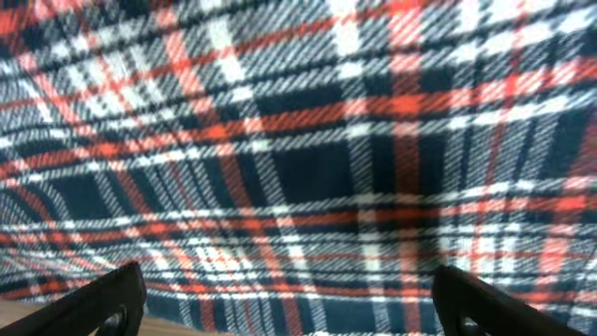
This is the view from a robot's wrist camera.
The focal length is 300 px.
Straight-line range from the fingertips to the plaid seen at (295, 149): 0.042 m.
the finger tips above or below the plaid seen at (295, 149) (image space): Below.
